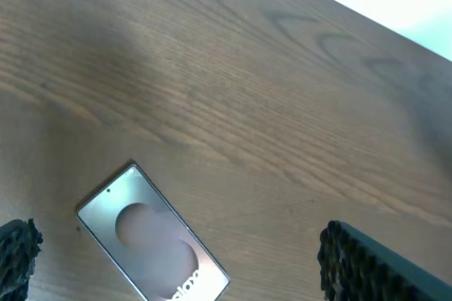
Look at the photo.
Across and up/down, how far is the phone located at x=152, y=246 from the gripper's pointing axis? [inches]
Left 1.1 in, then down 7.8 in

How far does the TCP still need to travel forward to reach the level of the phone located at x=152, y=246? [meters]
~0.186 m

